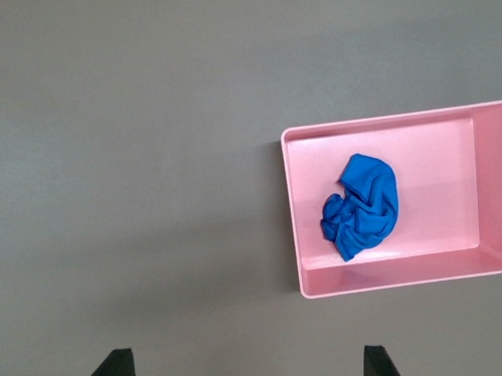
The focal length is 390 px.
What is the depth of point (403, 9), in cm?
58.4
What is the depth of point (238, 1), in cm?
58.2
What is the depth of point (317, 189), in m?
0.632
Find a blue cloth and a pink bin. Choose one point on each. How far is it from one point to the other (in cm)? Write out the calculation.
Blue cloth: pixel (358, 220), depth ≈ 59.8 cm
Pink bin: pixel (452, 156), depth ≈ 62.2 cm
Offset in the image plane ≈ 18.7 cm
Depth offset = 62.2 - 59.8 = 2.4 cm
Distance = sqrt(offset in the image plane^2 + depth offset^2) = sqrt(18.7^2 + 2.4^2) = 18.9 cm
